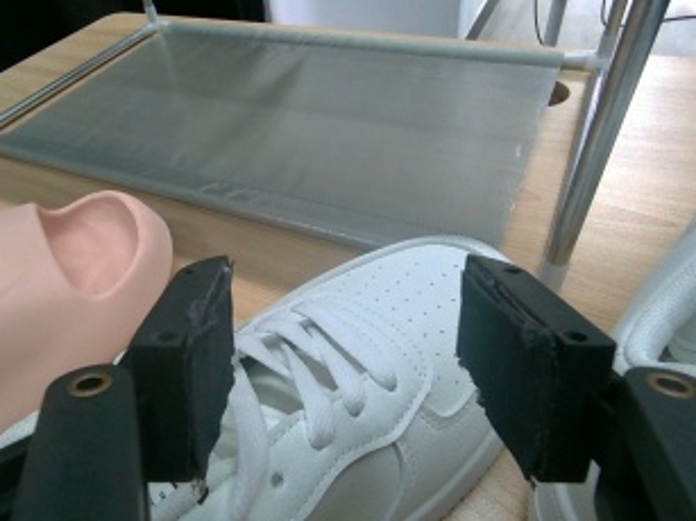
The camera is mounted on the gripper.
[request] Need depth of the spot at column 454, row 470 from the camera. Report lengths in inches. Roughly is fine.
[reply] Approx. 7 inches
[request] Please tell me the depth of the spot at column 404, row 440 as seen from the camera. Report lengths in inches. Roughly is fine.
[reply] Approx. 6 inches
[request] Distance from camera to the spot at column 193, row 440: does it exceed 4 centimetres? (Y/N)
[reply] Y
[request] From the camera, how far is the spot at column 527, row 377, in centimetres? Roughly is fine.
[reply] Approx. 8 centimetres
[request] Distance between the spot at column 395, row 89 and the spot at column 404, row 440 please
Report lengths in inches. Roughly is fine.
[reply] Approx. 13 inches
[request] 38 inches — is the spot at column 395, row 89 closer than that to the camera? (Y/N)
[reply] Y
